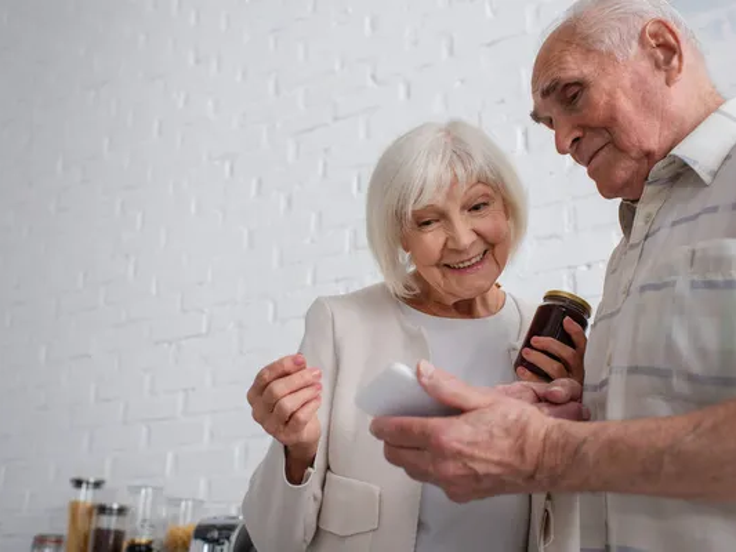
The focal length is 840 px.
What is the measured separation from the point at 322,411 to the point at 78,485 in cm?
119

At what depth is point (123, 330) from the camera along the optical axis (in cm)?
250

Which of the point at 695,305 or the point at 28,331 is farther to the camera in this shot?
the point at 28,331

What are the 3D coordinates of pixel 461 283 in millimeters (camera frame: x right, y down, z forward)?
(140, 11, 1247)

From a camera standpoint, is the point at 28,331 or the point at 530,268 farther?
the point at 28,331

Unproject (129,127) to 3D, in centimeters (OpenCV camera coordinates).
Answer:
(-78, -49, 275)

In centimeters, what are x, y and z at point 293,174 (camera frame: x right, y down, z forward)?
(-20, -28, 229)

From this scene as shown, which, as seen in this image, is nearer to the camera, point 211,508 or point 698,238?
point 698,238

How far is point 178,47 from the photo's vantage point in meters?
2.71

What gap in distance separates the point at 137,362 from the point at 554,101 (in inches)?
67.7

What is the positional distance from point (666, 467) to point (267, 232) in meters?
1.69

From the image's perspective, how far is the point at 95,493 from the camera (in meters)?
2.15

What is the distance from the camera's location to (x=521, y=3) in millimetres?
2004

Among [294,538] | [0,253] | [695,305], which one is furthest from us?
[0,253]

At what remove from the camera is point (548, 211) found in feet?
6.02

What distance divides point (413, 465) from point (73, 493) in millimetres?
1869

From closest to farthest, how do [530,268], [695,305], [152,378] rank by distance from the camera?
[695,305]
[530,268]
[152,378]

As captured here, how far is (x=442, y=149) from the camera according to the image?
127cm

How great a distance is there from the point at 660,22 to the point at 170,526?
1.61 meters

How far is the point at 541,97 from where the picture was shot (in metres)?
1.05

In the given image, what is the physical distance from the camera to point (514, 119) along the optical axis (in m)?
1.94

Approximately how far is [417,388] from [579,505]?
0.82ft

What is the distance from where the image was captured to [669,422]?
0.72 metres
